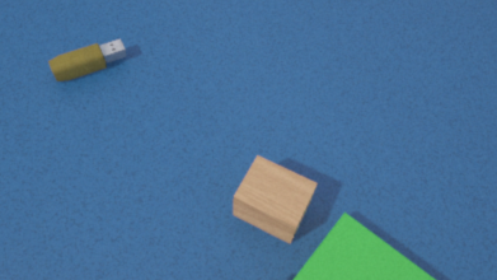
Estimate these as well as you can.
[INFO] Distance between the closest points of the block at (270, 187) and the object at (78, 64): 3.9 in
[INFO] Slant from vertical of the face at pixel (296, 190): 90 degrees
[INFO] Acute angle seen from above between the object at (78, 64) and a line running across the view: 27 degrees
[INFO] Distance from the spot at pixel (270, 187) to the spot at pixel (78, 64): 4.8 in
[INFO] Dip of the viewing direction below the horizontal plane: 59 degrees
